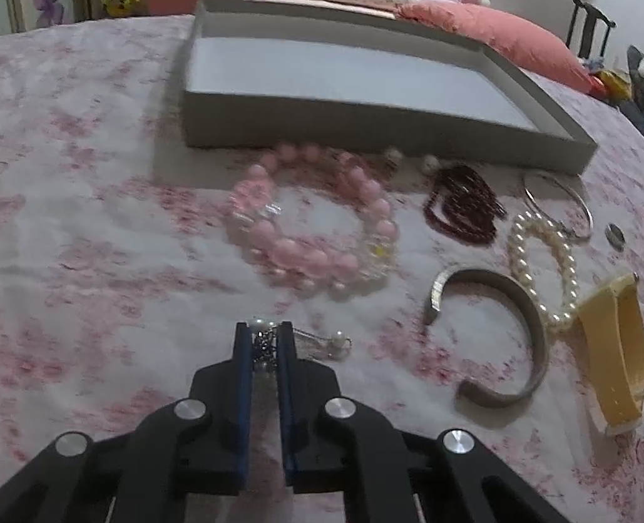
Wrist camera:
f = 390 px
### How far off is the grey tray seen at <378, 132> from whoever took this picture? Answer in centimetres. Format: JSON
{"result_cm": 21.0}

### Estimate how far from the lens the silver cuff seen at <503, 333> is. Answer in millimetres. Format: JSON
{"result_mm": 161}

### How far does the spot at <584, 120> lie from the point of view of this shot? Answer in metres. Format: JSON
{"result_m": 0.402}

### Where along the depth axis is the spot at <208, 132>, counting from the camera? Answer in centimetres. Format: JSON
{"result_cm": 18.8}

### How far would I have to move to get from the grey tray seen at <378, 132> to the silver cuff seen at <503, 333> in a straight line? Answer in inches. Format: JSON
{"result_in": 5.0}

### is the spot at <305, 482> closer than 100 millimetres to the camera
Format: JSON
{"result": true}

